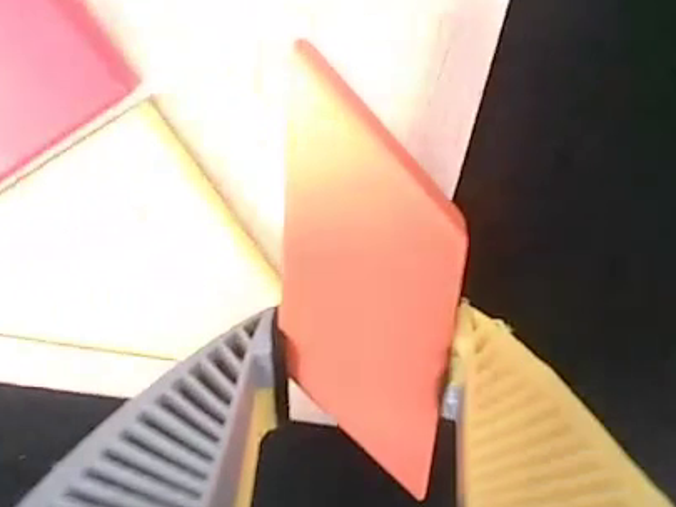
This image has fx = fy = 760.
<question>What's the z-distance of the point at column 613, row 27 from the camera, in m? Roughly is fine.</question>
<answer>approximately 0.15 metres</answer>
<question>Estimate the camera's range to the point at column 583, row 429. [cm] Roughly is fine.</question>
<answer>approximately 10 centimetres</answer>
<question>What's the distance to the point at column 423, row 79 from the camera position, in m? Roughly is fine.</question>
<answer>approximately 0.15 metres</answer>
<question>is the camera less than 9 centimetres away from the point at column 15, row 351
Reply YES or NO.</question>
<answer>NO</answer>
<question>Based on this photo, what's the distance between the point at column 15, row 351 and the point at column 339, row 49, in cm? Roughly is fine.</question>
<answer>approximately 9 centimetres</answer>
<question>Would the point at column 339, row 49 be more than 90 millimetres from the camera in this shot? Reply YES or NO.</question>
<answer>YES</answer>
